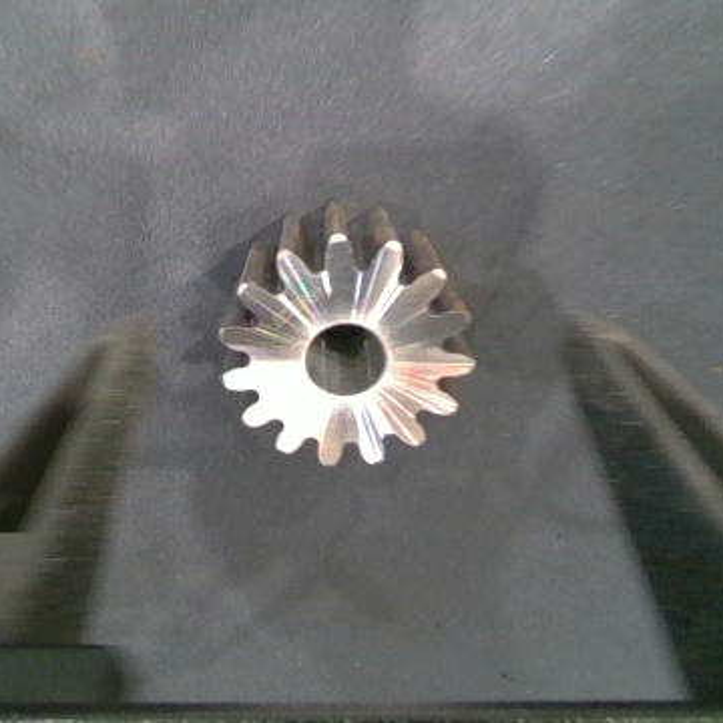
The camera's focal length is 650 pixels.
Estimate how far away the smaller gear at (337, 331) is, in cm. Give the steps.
True span: about 5.0 cm
Opposite edges: (281, 225), (392, 435)
Span in pixels = sqrt((392 - 281)^2 + (435 - 225)^2) = 238 px
Distance from the camera = focal length * true span / span in pixels = 650 * 5.0 / 238 = 13.7 cm
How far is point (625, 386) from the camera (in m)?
0.10
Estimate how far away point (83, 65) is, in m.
0.13
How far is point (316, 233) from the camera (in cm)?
14.3
